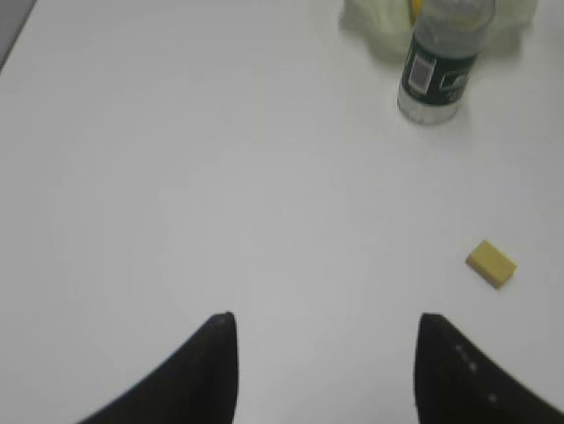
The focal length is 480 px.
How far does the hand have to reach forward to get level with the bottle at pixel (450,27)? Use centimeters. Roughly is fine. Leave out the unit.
30
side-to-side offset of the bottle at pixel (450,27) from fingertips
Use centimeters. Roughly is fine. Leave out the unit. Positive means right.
10
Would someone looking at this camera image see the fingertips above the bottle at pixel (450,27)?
no
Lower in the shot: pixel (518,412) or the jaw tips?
pixel (518,412)
